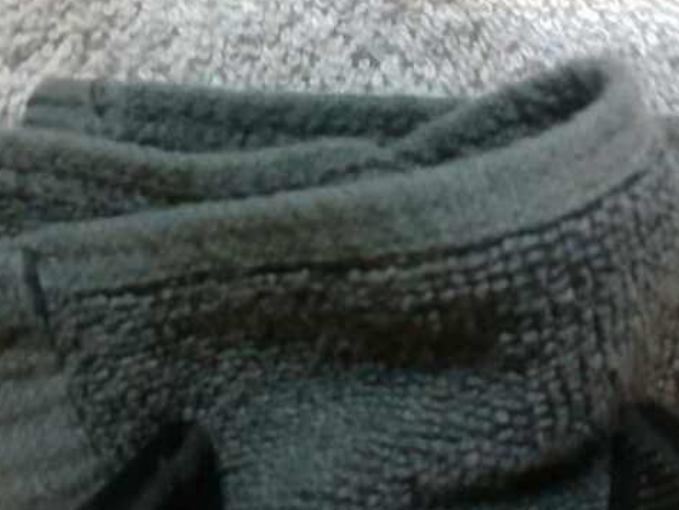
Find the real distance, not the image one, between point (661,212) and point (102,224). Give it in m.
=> 0.067 meters.
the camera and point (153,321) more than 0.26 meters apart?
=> Nope.
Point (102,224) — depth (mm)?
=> 106 millimeters.
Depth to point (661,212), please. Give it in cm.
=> 10.3 centimeters.
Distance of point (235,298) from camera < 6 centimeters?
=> Nope.
